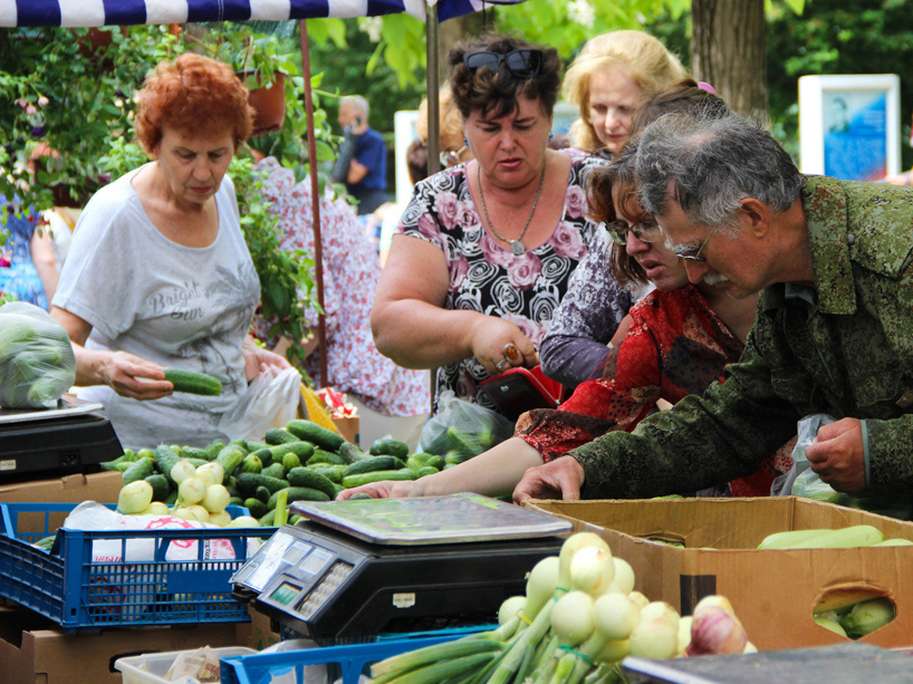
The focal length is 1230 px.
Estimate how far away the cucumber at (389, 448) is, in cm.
366.0
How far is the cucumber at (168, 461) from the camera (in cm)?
327.0
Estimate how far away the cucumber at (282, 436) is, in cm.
381.1
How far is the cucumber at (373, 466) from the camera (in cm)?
344.3
